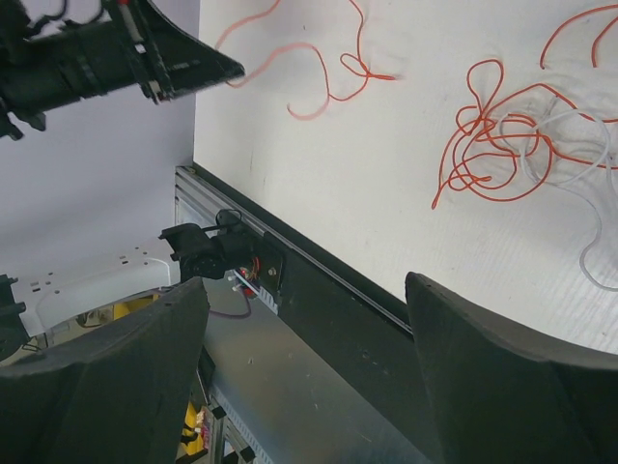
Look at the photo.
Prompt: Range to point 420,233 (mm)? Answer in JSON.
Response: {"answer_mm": 410}

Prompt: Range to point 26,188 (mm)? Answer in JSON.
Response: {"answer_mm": 676}

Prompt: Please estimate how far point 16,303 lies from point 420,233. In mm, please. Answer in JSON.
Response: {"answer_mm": 464}

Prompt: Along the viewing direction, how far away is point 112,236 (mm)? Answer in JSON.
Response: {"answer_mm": 826}

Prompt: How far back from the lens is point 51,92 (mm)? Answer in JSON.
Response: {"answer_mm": 324}

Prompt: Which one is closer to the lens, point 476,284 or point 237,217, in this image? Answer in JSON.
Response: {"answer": "point 476,284"}

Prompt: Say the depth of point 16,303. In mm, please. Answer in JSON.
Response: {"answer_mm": 428}

